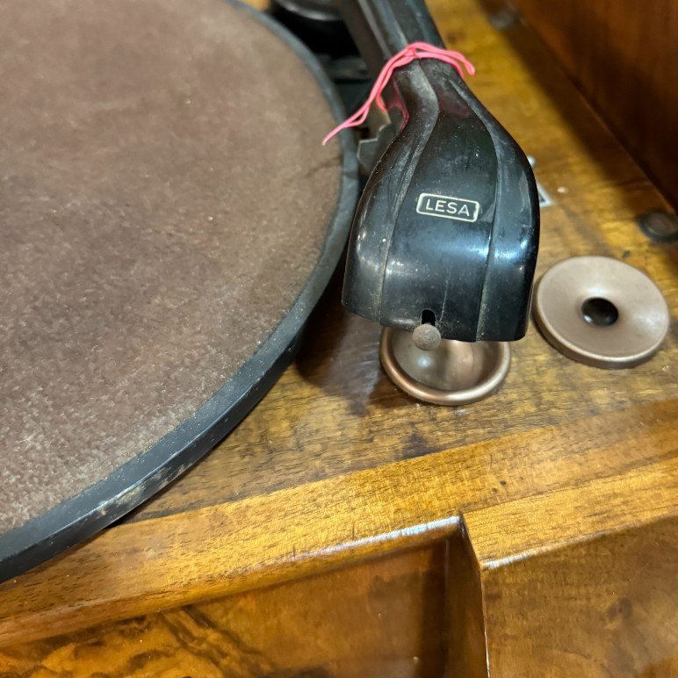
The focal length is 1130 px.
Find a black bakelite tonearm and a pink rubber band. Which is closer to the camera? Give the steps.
Black bakelite tonearm: at (436, 151), depth ~ 42.3 cm
Pink rubber band: at (400, 63), depth ~ 48.4 cm
Comparison: 42.3 < 48.4
Closer: black bakelite tonearm
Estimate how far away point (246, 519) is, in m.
0.41
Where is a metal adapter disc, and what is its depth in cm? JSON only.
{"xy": [601, 312], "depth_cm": 49.9}
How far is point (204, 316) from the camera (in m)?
0.44
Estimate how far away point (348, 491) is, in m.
0.42
